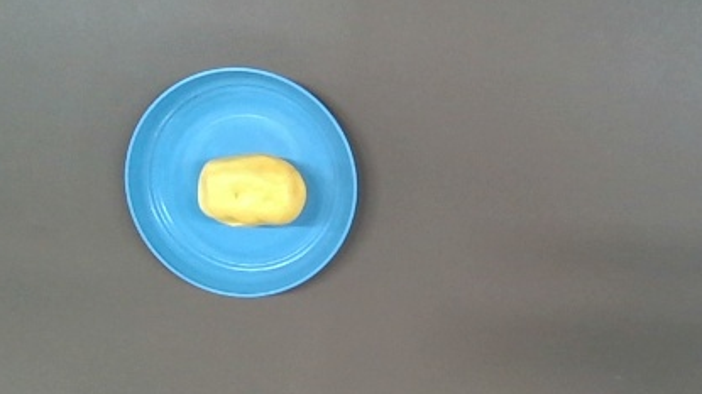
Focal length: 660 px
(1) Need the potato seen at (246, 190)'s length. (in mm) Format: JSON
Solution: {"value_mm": 86}
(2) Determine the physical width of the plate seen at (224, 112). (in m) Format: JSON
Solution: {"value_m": 0.197}
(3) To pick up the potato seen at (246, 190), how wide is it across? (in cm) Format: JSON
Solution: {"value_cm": 5.8}
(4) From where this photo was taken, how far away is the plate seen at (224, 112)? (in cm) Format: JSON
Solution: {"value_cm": 56.0}
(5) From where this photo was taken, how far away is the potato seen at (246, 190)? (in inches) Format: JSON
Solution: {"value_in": 20.6}
